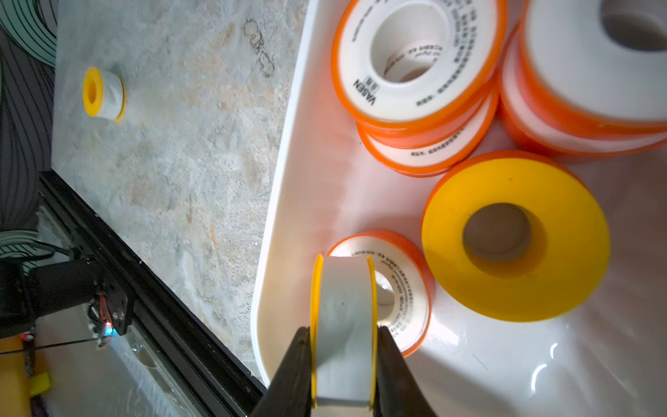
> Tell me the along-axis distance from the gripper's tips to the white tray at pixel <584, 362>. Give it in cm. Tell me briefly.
Close to 1.0 centimetres.
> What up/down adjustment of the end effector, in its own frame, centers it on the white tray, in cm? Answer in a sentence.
Moving 3.0 centimetres down aligns it.
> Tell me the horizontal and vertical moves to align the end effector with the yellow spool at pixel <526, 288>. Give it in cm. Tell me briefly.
About 6.8 centimetres right and 2.4 centimetres up.
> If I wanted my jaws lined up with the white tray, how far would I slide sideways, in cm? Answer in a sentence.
It's 12.3 centimetres right.
